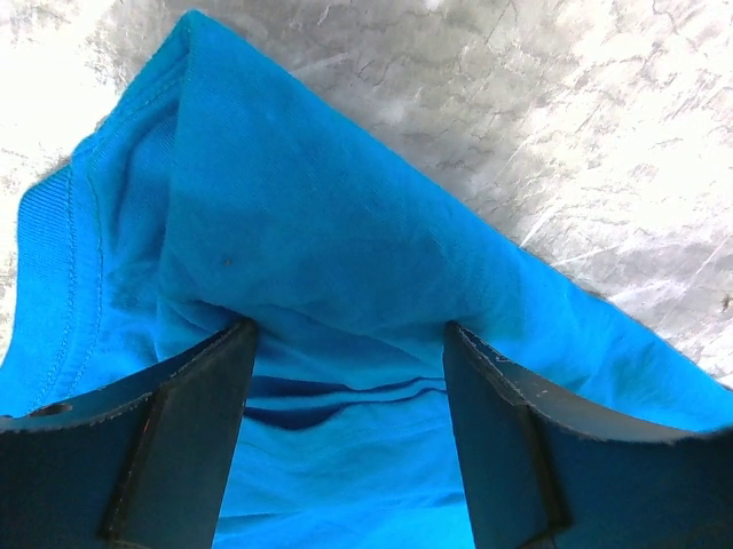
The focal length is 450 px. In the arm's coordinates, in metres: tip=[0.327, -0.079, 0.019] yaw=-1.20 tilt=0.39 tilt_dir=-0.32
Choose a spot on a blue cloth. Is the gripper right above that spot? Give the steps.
Blue cloth: at (225, 199)
Where the gripper would land: (347, 330)
Offset right in the picture ≈ -0.032 m
Offset up in the picture ≈ 0.050 m
Picture right, in the arm's axes = (cos(yaw), sin(yaw)) = (cos(-1.20), sin(-1.20)) = (0.362, -0.932)
Picture up, in the arm's axes = (-sin(yaw), cos(yaw)) = (0.932, 0.362)
Move = offset right * picture right + offset up * picture up = -0.032 * (0.362, -0.932) + 0.050 * (0.932, 0.362) = (0.035, 0.048) m
Target = tip + move = (0.327, -0.079) + (0.035, 0.048) = (0.362, -0.031) m
Distance to move = sqrt(0.035^2 + 0.048^2) = 0.059 m
Lined up (within 0.02 m)? 0.059 >= 0.02, so no
